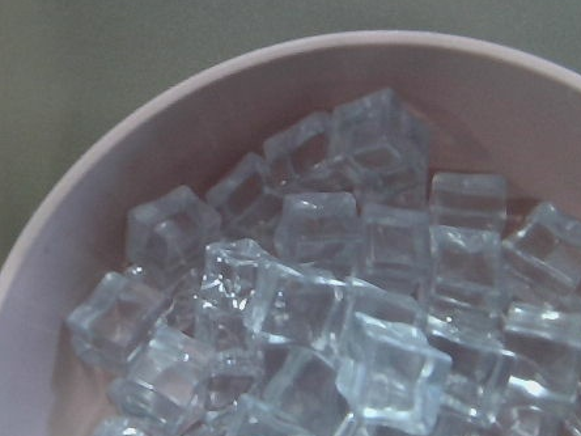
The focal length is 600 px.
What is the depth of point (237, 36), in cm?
24.7
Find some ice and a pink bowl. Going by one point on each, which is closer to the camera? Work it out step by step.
Ice: at (110, 325), depth ≈ 18.9 cm
Pink bowl: at (510, 114), depth ≈ 16.6 cm
Depths: 16.6 < 18.9
Closer to the camera: pink bowl
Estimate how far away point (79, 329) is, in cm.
18.7
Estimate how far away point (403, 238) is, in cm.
18.6
